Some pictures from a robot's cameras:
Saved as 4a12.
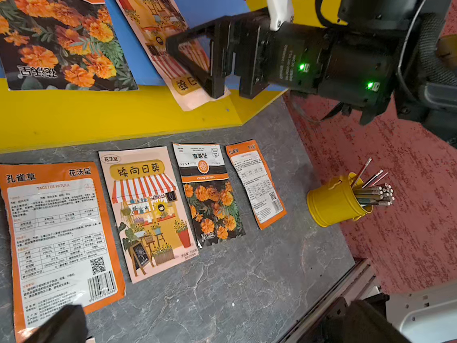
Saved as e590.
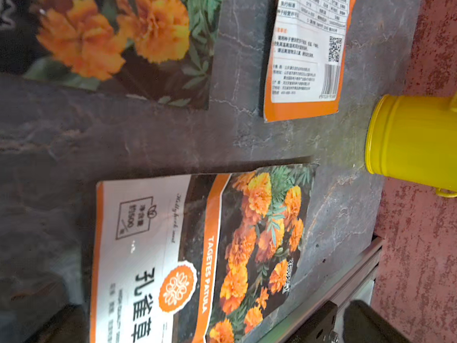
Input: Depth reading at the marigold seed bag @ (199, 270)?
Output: roughly 14.9 centimetres
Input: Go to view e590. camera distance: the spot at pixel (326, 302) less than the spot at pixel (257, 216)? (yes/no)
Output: no
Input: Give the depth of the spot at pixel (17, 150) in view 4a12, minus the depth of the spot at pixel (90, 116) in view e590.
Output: 21.2 centimetres
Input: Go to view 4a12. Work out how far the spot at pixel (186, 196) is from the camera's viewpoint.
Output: roughly 44.5 centimetres
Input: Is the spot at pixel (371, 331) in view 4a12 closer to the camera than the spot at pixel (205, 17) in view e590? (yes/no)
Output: yes
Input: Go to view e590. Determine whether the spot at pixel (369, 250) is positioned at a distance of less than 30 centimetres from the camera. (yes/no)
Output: no
